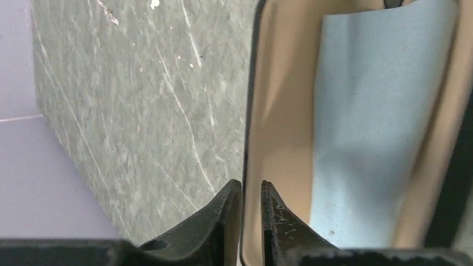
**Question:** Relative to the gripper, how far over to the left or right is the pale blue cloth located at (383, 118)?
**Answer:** right: 5.7 cm

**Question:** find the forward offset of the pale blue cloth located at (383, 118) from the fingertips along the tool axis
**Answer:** 1.5 cm

